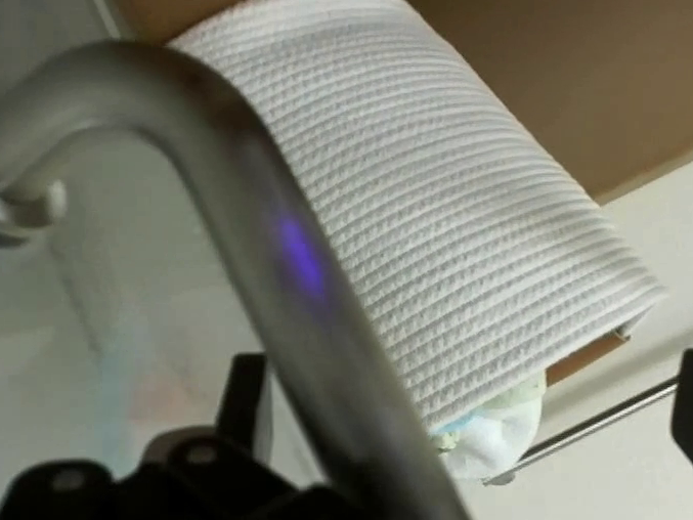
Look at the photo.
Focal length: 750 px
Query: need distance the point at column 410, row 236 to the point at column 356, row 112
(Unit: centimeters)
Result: Roughly 9.3cm.
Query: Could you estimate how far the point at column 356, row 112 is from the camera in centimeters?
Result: Roughly 49.5cm.
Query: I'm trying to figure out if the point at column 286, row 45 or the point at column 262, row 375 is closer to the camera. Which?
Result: The point at column 262, row 375.
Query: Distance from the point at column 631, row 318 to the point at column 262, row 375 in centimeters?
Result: Roughly 39.7cm.
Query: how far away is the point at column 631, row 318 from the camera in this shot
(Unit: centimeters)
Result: Roughly 48.5cm.
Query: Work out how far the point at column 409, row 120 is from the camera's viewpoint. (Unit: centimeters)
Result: Roughly 50.7cm.
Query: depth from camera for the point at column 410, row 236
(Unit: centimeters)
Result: Roughly 46.5cm.
